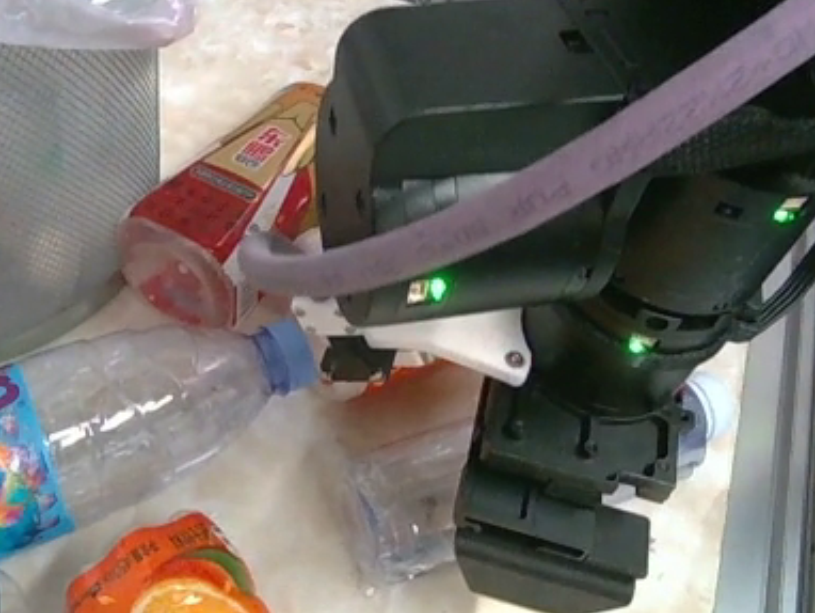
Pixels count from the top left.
[request] If someone looks at a mirrored copy of this photo, which side, left or right, should they search for the red-labelled bottle located at <214, 199>?
[reply] Right.
[request] If a left-to-right scan line sweeps across the photo, does it pass the gripper before or after the red-labelled bottle located at <214, 199>?
[reply] After.
[request] If you ran np.flipud on the photo, which side would the blue-labelled bottle located at <11, 434> appear on, right or left?
[reply] Left.
